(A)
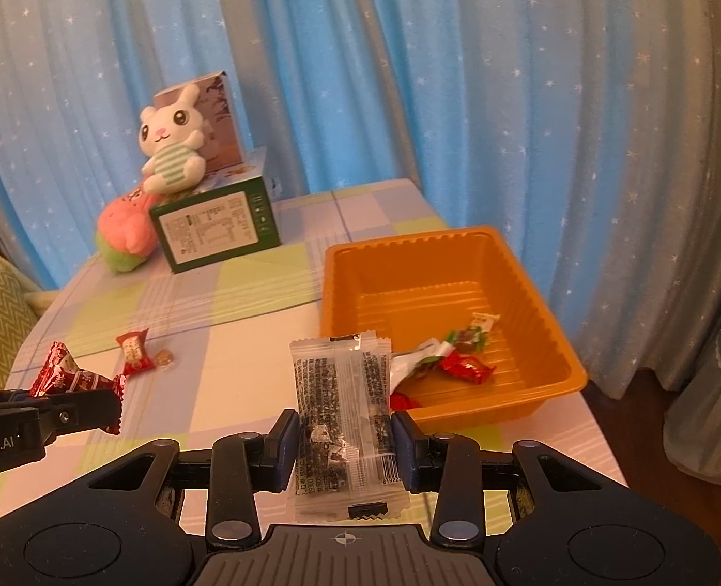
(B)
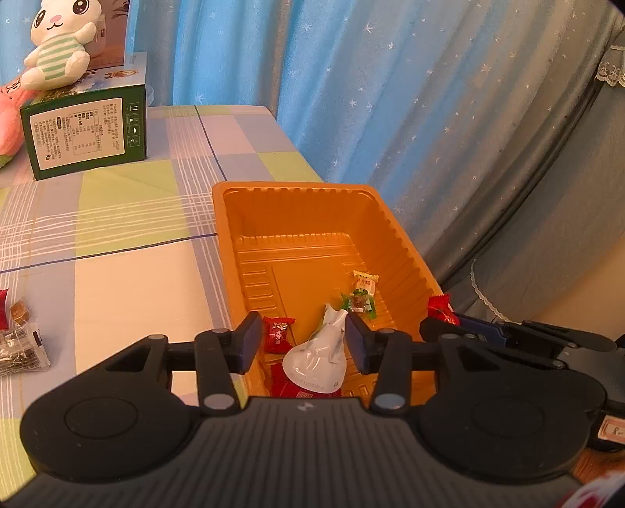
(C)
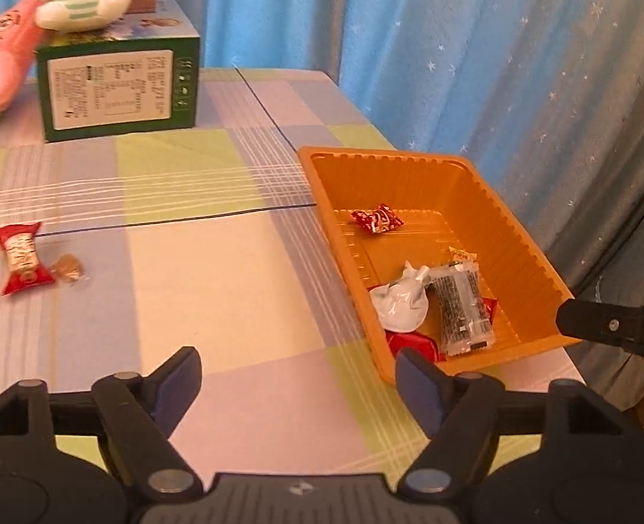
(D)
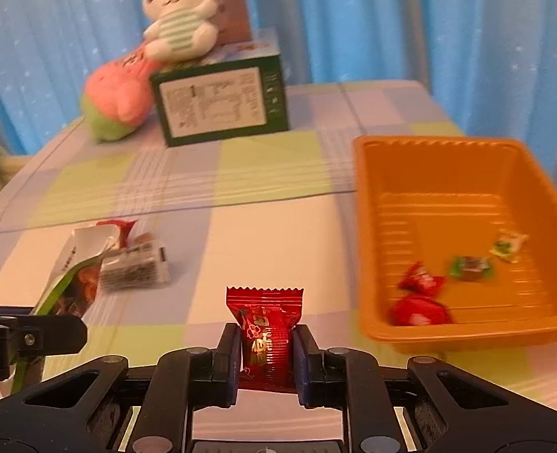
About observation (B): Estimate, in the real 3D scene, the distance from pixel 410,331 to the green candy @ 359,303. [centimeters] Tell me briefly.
Roughly 6.9 cm.
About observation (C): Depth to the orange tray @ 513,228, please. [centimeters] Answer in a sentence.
I'd estimate 43.0 cm.
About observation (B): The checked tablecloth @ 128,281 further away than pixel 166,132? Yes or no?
No.
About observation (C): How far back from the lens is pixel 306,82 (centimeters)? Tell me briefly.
Close to 74.2 cm.
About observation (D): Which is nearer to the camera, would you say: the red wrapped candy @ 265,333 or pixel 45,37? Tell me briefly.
Should be the red wrapped candy @ 265,333.
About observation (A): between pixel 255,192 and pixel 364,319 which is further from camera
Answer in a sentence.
It's pixel 255,192.
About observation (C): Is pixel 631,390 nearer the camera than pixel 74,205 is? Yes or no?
No.
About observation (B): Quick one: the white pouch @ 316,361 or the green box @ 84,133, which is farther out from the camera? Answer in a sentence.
The more distant is the green box.
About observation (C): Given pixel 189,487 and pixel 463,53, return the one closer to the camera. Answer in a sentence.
It looks like pixel 189,487 is nearer.
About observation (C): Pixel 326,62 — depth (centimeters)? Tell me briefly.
About 78.6 cm from the camera.
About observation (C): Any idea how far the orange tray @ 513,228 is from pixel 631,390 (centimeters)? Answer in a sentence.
I'd say 112.1 cm.
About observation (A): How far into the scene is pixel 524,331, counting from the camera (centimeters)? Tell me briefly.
Somewhere near 36.2 cm.
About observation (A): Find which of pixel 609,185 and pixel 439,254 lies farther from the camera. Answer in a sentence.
The farther one is pixel 609,185.
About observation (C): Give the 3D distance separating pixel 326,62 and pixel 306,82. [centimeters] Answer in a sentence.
It's about 8.6 cm.
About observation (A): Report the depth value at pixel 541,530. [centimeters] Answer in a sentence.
The depth is 5.1 cm.
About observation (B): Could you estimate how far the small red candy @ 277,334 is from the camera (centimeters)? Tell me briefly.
About 27.5 cm.
